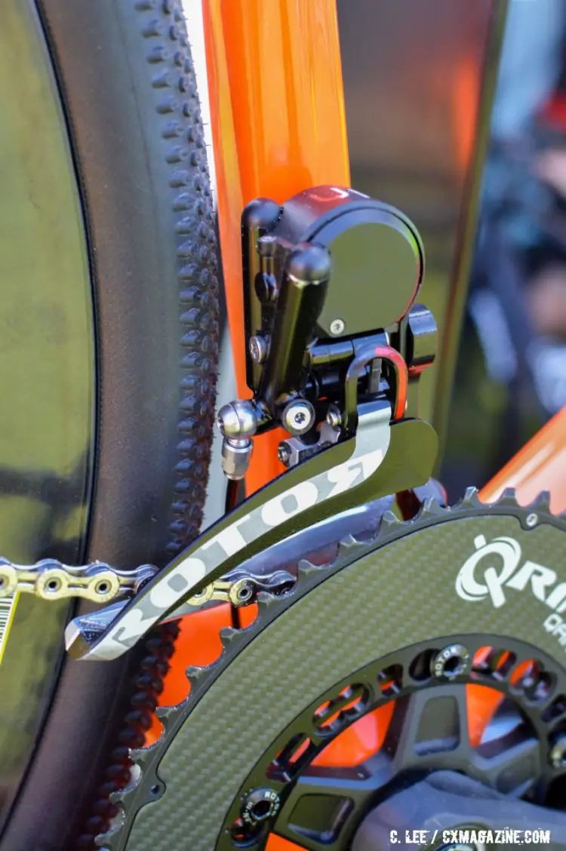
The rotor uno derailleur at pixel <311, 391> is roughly 2.2 inches across.
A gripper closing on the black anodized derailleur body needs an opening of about 2.0 inches.
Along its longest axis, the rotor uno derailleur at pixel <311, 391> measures 5.6 inches.
